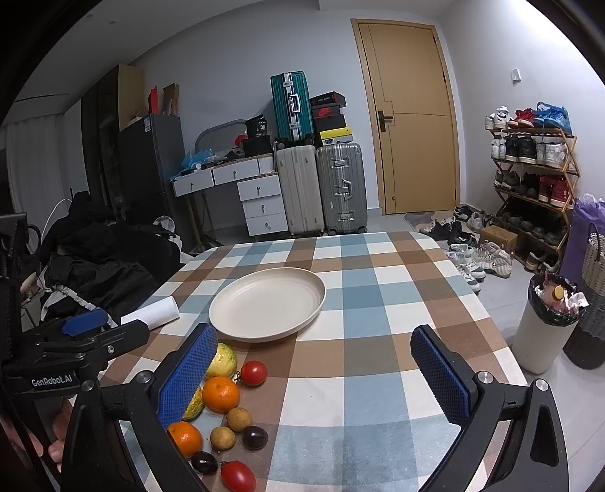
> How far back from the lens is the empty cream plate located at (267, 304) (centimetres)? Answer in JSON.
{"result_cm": 41.9}
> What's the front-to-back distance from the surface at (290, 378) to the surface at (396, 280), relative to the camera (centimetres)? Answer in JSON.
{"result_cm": 16.6}
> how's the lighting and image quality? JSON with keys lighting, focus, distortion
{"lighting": "even indoor light, darker on the left side", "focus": "mostly sharp", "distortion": "wide-angle, dark curved corners"}
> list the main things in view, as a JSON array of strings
["plate", "fruit", "table with checked cloth", "gripper jaws", "suitcases", "door", "shoe rack", "shoes", "trash bin", "white drawers"]
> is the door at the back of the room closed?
Yes, the door is shut.
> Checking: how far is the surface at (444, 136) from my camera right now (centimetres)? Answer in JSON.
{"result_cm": 232.7}
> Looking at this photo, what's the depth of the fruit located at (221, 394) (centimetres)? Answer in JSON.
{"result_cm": 21.2}
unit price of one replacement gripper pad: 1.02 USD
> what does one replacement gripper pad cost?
1.02 USD
